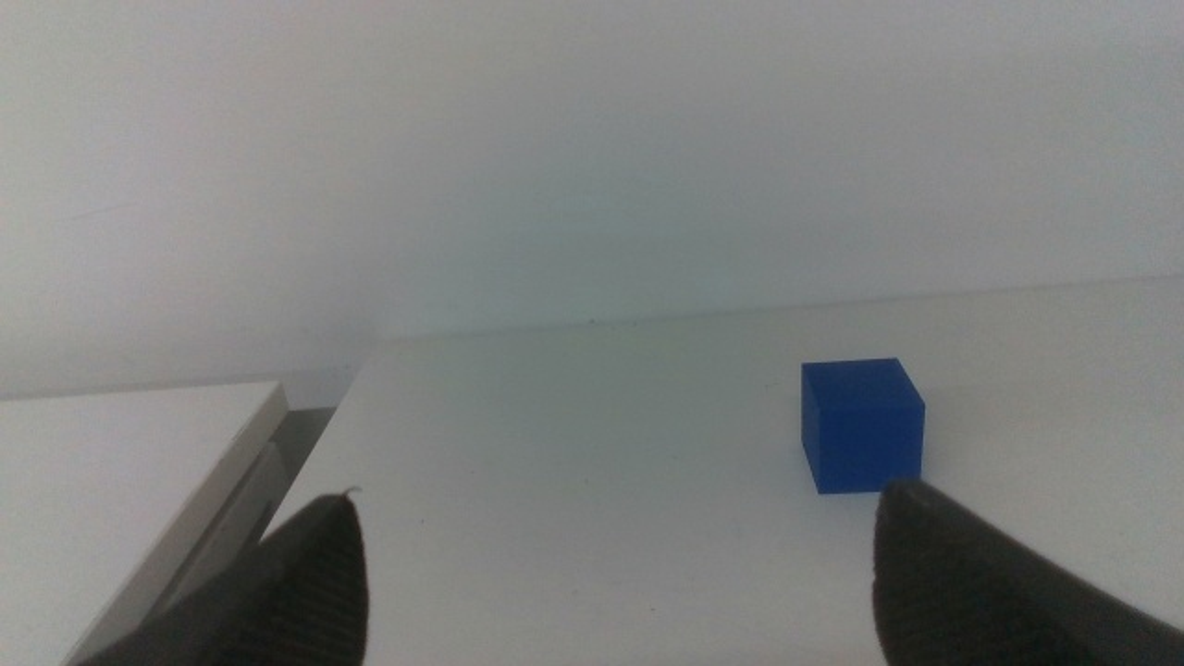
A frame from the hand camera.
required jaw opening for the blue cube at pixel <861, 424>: 0.06 meters
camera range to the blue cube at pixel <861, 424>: 0.40 meters
